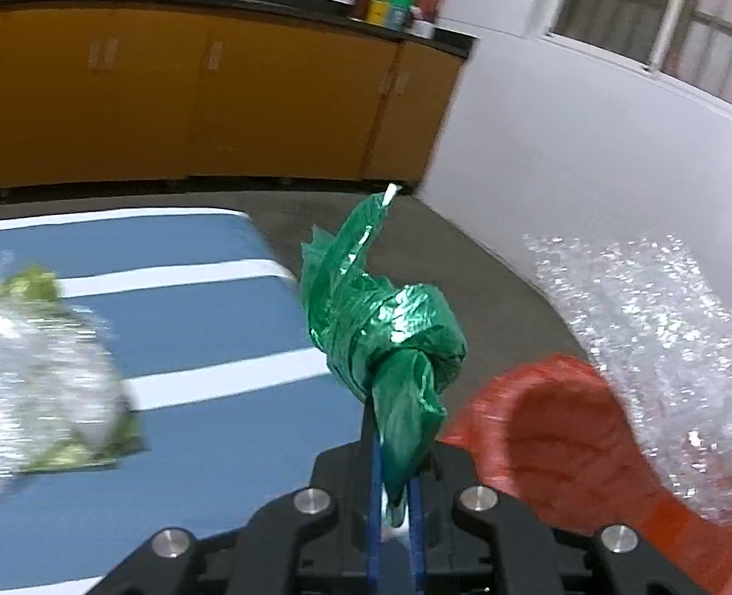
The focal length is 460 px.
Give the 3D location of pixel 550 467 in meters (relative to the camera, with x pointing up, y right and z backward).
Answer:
(-0.184, 0.197, -0.437)

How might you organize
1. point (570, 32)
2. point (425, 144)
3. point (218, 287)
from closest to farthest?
point (218, 287), point (570, 32), point (425, 144)

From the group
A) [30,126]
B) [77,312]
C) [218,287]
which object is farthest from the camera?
[30,126]

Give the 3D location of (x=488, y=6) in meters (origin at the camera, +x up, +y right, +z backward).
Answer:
(1.348, 0.544, -1.732)

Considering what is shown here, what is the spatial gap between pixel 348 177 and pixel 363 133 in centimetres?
21.4

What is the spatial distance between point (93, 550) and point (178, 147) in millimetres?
1604

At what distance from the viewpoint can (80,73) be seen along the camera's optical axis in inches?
45.24

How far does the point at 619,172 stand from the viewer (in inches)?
53.82

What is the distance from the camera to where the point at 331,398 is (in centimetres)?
30.6

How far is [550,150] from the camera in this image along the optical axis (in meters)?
1.598

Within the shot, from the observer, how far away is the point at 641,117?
126.0cm

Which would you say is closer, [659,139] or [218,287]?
[218,287]

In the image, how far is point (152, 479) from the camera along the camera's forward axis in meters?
0.214

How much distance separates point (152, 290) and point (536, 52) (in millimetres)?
1804

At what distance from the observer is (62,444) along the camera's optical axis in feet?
0.645

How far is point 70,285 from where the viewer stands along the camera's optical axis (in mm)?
322

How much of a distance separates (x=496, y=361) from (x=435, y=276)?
1.474ft

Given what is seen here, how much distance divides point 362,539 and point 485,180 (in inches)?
77.46

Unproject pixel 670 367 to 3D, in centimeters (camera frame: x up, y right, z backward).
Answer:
(-3.3, 14.3, -17.7)

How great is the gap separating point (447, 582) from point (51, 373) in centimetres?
22.9

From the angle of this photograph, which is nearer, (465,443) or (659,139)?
(465,443)

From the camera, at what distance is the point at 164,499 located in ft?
0.675

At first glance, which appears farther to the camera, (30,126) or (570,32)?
(570,32)
